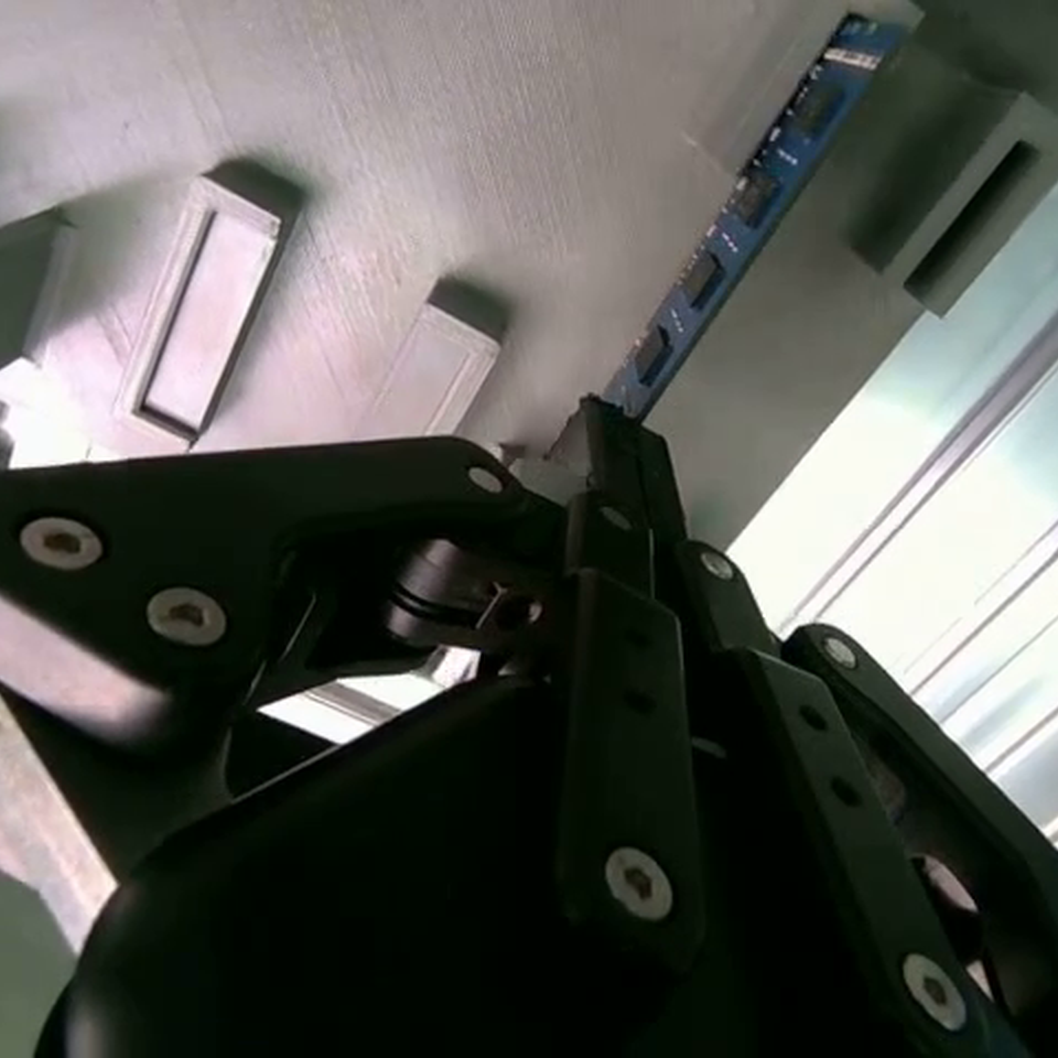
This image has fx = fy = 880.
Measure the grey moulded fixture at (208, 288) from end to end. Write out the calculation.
Physical size ≈ 5.9 cm
Edges: (150, 431), (257, 168)
Size in pixels = √((257 - 150)² + (431 - 168)²) = 284 px
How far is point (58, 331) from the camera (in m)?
0.19
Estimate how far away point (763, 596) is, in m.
0.23
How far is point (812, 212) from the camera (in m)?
0.17
